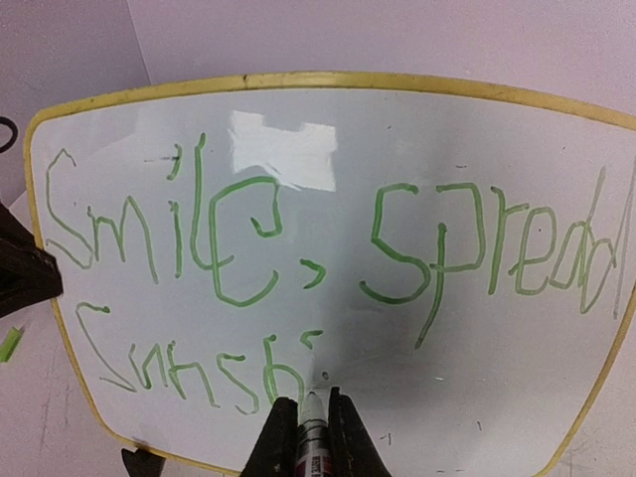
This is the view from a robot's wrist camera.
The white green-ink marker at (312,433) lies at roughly 0.08 m from the camera.
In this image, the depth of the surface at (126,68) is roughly 0.56 m.
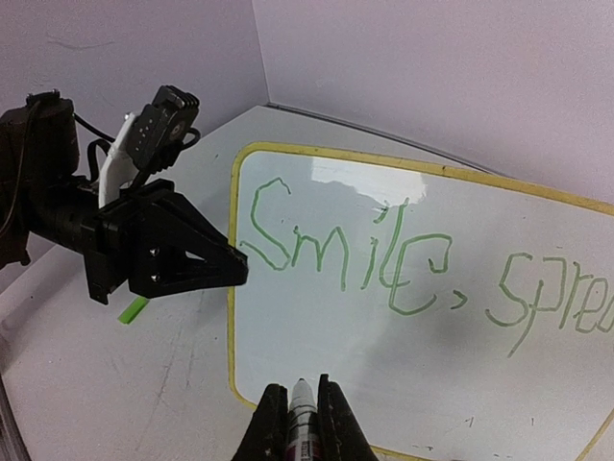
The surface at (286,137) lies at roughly 0.60 m from the camera.
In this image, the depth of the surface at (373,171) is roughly 0.17 m.
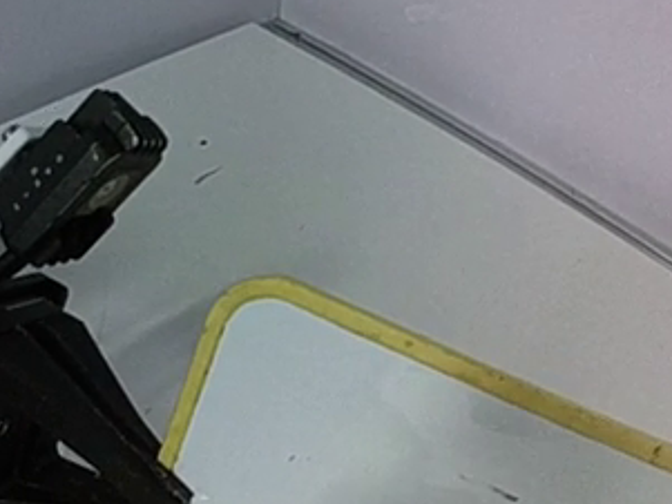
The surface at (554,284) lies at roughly 0.51 m from the camera.
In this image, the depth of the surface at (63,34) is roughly 0.58 m.
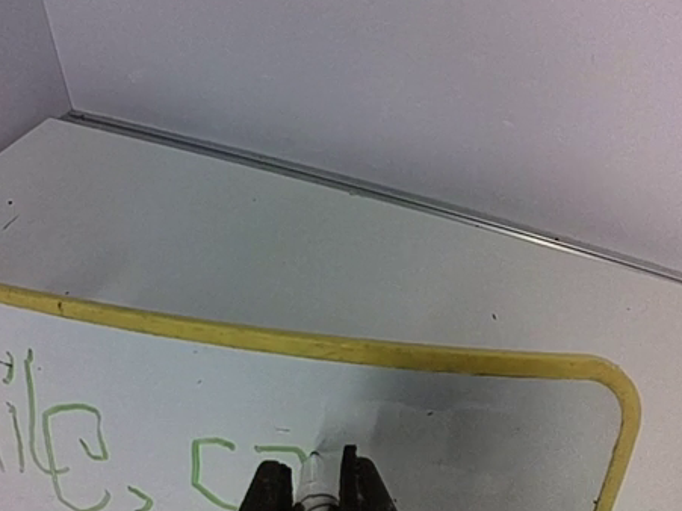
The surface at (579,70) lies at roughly 0.38 m from the camera.
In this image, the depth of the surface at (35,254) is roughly 0.45 m.
